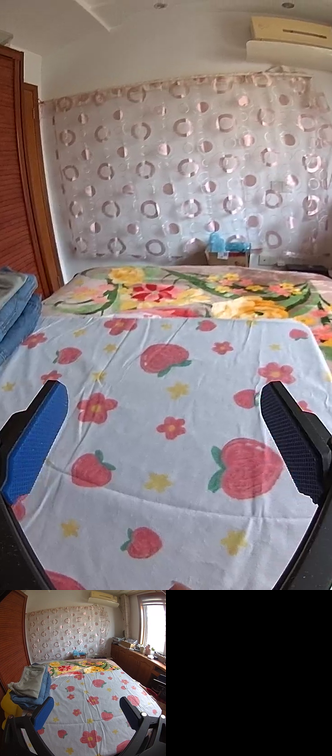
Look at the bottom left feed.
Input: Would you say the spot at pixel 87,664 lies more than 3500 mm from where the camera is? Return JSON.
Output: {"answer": false}
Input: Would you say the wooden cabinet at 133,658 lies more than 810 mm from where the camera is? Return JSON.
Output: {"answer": true}
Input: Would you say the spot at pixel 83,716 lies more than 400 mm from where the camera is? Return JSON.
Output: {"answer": false}
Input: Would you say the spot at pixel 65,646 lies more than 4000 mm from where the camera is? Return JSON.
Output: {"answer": false}
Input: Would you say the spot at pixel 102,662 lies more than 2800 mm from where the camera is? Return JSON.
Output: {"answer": false}
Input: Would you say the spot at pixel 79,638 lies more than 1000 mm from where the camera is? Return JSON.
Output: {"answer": true}
